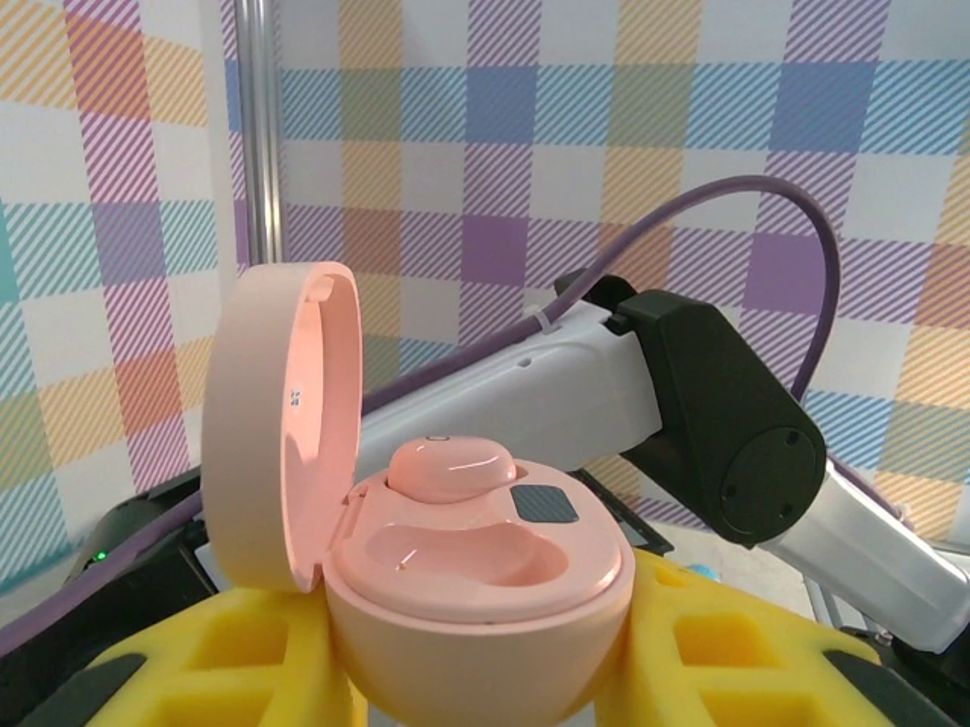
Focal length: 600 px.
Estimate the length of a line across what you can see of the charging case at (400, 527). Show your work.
Physical span ≈ 5.9 cm
Endpoints: (210, 352), (588, 700)
Apparent span = √((588 − 210)² + (700 − 352)²) = 514 px
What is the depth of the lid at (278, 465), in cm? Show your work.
Physical span ≈ 3.8 cm
Endpoints: (273, 588), (288, 264)
Apparent span = √((288 − 273)² + (588 − 264)²) = 324 px
Depth = focal length × physical span ÷ apparent span = 600 × 3.8 ÷ 324 = 7.0 cm
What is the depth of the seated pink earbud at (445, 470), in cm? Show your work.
Physical span ≈ 2.0 cm
Endpoints: (390, 470), (516, 470)
Apparent span = 516 − 390 = 126 px
Depth = focal length × physical span ÷ apparent span = 600 × 2.0 ÷ 126 = 9.5 cm
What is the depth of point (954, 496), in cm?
67.4
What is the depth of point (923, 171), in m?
0.61
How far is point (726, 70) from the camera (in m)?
0.64
